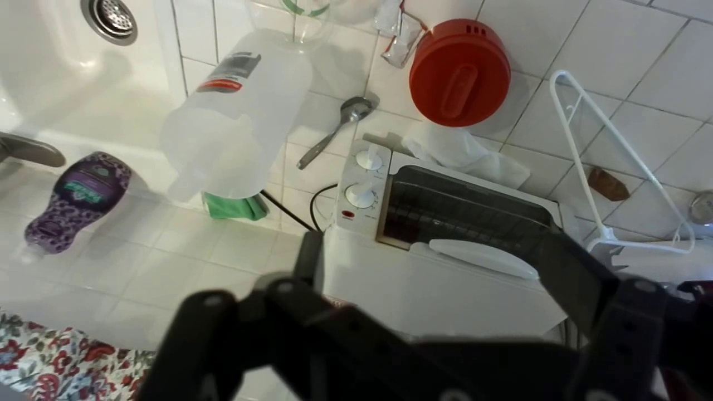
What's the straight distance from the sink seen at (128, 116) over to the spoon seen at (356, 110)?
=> approx 0.549 meters
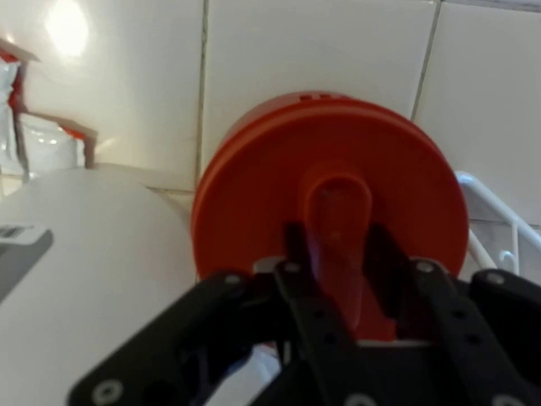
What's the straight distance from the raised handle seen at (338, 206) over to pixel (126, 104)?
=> approx 0.127 meters
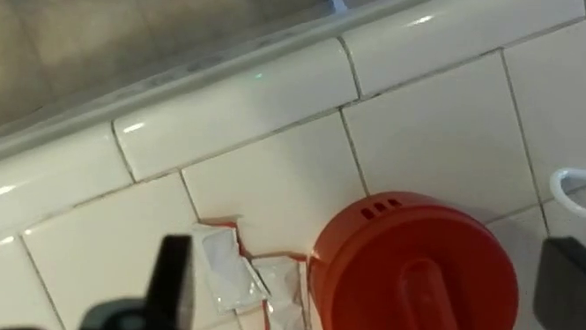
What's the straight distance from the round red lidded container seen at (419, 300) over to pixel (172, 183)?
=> approx 0.169 meters
